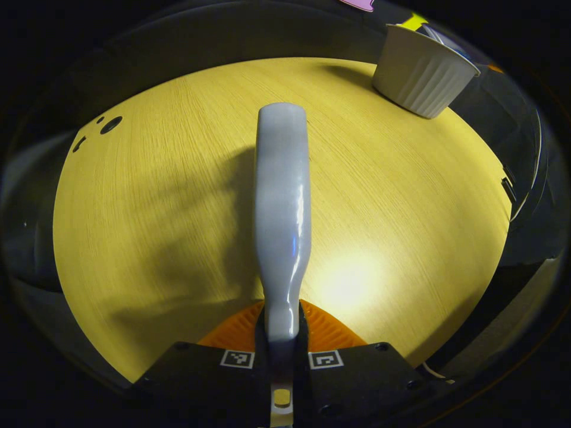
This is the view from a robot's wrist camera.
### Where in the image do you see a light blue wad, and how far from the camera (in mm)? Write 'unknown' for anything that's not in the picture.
unknown

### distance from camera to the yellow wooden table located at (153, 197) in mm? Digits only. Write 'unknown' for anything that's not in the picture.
157

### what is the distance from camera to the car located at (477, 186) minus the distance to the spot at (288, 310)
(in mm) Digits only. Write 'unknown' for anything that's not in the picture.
unknown

